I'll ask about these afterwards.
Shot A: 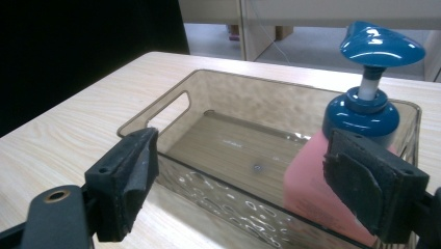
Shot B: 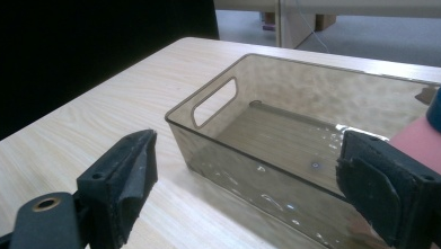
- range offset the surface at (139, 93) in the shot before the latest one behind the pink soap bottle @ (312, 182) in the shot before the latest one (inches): 12
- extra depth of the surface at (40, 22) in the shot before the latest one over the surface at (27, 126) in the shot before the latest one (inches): 19
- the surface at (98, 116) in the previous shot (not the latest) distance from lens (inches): 17
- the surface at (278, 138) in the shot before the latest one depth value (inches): 12
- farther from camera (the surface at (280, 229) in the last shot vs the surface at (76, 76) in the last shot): surface at (76, 76) in the last shot
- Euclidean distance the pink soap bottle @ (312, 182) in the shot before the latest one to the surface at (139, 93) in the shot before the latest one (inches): 16
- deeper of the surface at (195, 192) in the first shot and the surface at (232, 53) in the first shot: surface at (232, 53) in the first shot
